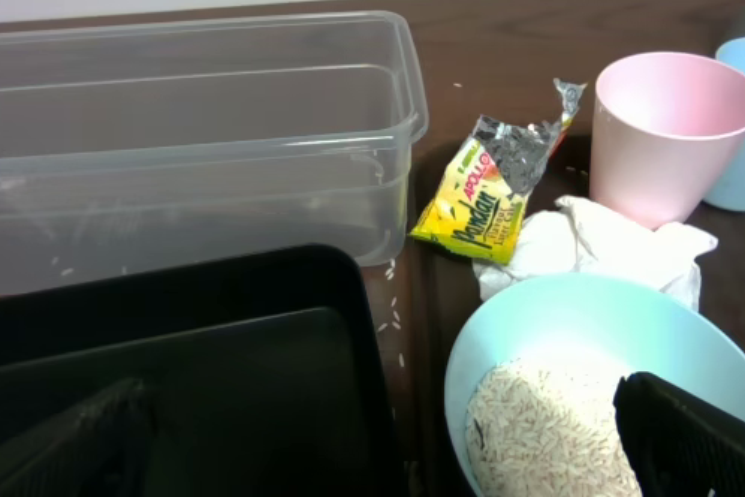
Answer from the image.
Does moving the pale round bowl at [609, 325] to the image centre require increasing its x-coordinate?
No
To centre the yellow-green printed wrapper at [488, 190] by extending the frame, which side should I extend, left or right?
Right
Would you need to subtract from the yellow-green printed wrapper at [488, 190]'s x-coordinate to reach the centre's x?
Yes
